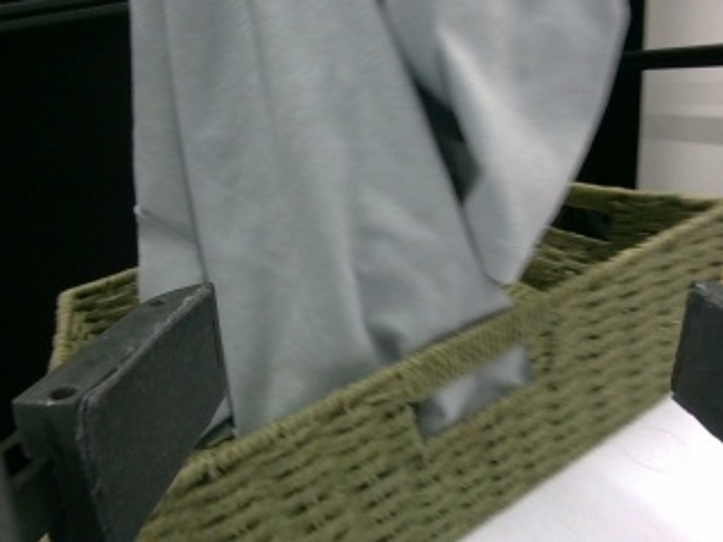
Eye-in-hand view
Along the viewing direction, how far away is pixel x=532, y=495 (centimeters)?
Approximately 26.7 cm
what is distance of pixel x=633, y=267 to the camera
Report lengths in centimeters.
Approximately 24.8 cm
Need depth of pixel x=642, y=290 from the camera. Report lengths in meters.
Approximately 0.258 m
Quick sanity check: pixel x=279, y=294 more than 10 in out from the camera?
No
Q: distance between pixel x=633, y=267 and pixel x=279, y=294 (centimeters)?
Approximately 18.3 cm
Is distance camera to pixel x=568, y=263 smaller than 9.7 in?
No
